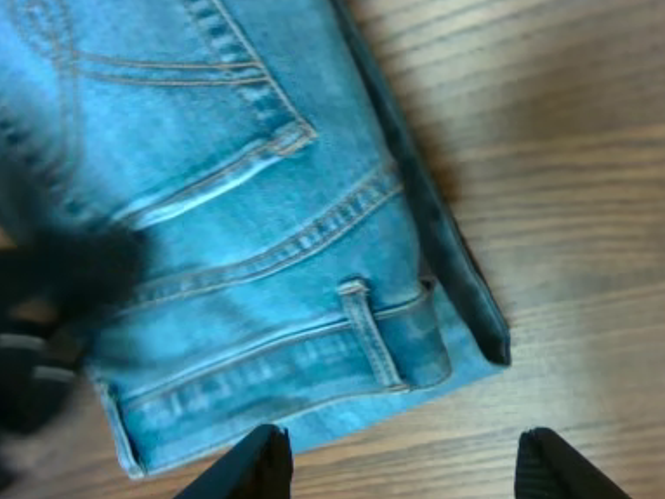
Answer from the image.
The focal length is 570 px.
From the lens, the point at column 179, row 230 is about 26.3 cm away.
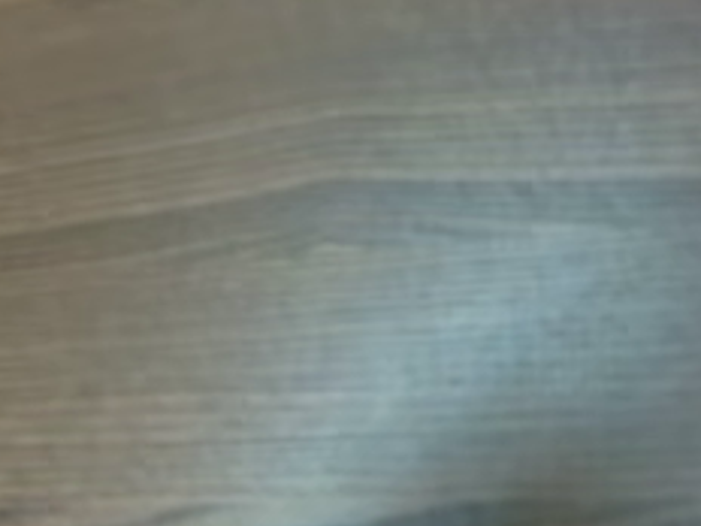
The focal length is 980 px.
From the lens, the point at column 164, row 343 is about 31.9 cm away.
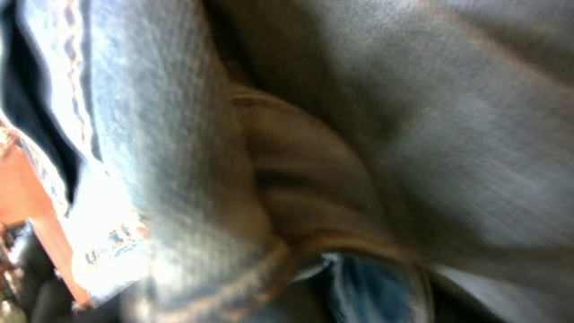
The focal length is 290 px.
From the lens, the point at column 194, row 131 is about 7.6 cm away.
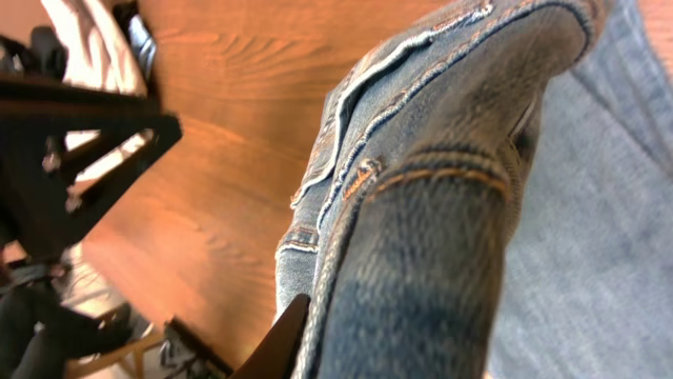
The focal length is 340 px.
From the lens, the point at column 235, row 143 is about 46.0 cm away.
